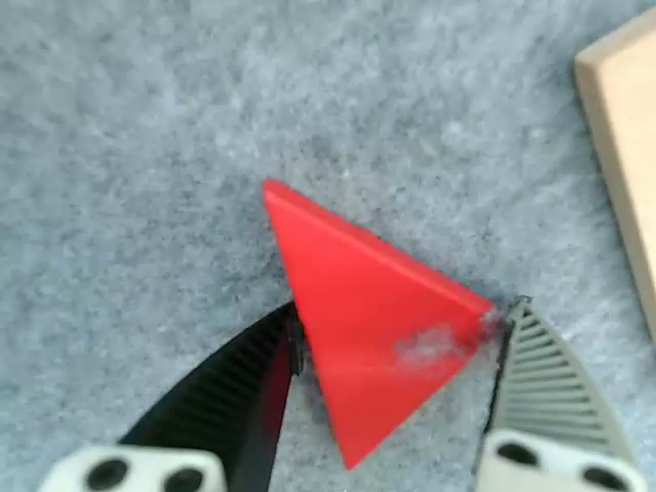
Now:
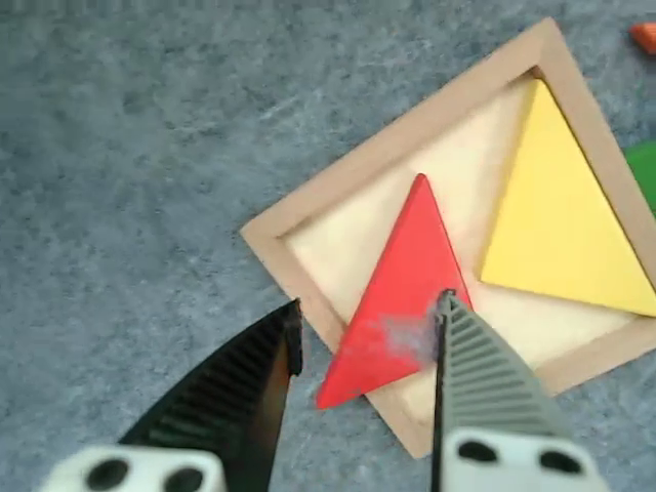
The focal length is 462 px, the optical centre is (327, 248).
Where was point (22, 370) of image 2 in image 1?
[77, 345]
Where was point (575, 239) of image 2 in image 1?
out of view
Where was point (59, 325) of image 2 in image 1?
[152, 268]
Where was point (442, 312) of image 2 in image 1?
on the gripper
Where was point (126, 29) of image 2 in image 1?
out of view
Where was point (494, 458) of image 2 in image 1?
on the gripper
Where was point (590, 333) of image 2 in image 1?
out of view
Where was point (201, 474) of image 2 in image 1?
on the gripper
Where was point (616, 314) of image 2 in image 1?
out of view
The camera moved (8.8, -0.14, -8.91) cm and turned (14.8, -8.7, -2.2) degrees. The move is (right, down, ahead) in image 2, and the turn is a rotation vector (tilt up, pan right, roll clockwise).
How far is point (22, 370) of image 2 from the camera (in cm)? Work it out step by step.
Same point in image 1: (77, 345)
Lens distortion: small
With the camera's turn undone = (77, 345) rotated by (-14.8, 8.7, 2.2) degrees = (139, 459)
Shift in x = 139 - 22 = 117 px
Pixels from centre = 139 - 327 = -188 px
Depth = (focal length * move right - pixels from centre * move ahead) / shift = (462 * 8.8 - (-188) * (-8.91)) / 117 = (4065.6 - 1675.08) / 117 = 2390.52 / 117 = 20.4 cm
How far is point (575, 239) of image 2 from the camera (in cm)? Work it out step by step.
Same point in image 1: out of view, so can't triangulate
Estimated depth ~ 16.0 cm
